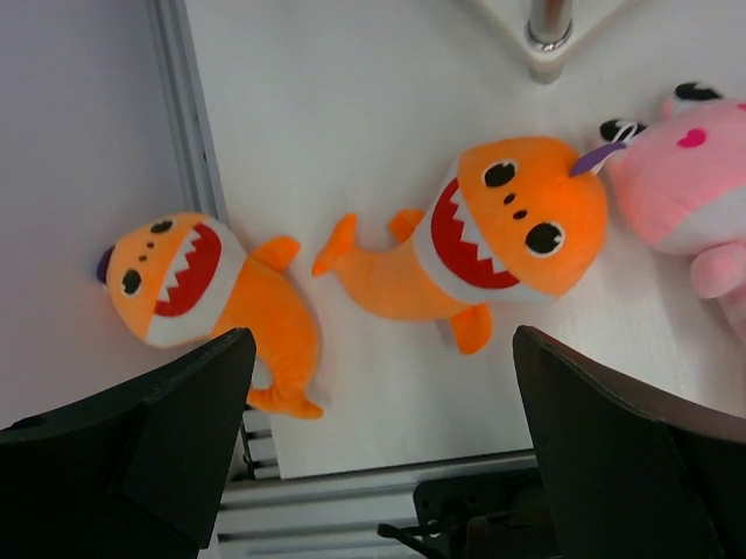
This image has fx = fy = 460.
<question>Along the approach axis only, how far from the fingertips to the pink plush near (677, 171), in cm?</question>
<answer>14.1</answer>
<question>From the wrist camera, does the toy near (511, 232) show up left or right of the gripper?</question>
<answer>right</answer>
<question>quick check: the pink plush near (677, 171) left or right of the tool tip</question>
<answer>right</answer>
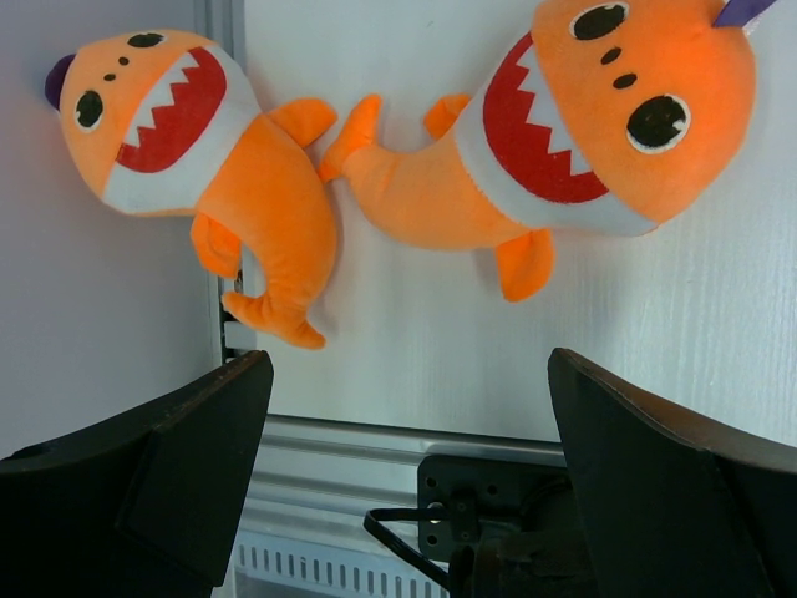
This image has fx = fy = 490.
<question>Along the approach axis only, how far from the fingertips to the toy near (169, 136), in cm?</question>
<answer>16.1</answer>
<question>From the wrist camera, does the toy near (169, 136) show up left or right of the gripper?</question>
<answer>left</answer>
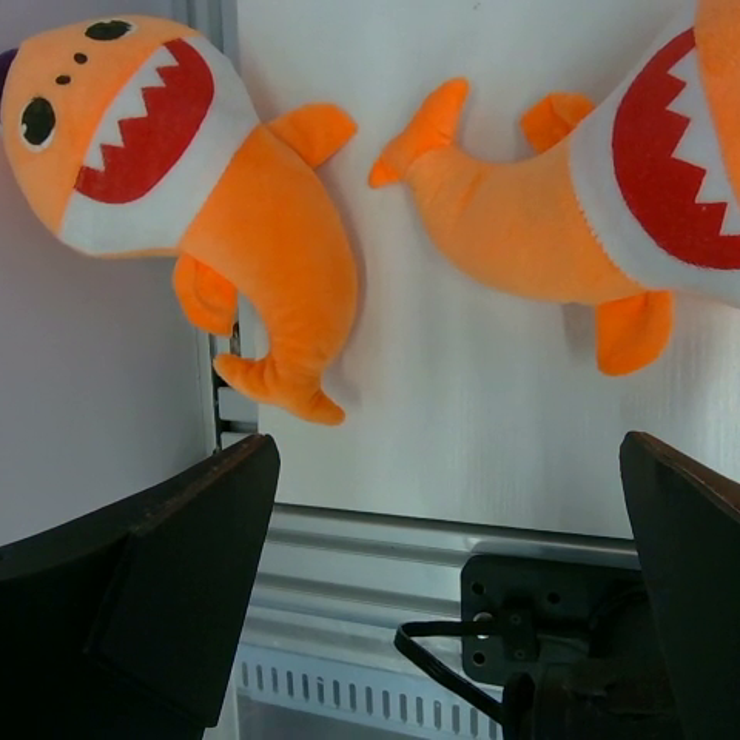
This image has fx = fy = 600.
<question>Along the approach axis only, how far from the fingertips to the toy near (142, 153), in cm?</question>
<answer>15.7</answer>
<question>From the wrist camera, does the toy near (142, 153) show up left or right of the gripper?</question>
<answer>left</answer>
